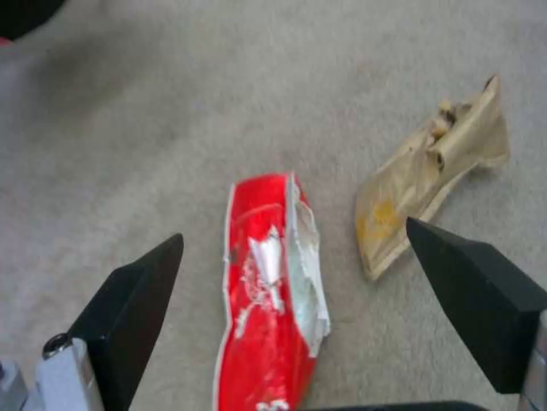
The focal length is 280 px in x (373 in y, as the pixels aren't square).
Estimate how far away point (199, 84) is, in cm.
37.2
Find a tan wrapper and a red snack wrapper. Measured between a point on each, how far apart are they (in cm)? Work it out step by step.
Tan wrapper: pixel (415, 181), depth ≈ 22.6 cm
Red snack wrapper: pixel (278, 323), depth ≈ 19.0 cm
Offset across the image ≈ 13.4 cm
Depth offset = 22.6 - 19.0 = 3.6 cm
Straight-line distance = sqrt(offset across the image^2 + depth offset^2) = sqrt(13.4^2 + 3.6^2) = 13.9 cm
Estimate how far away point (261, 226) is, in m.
0.229
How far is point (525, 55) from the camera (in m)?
0.383
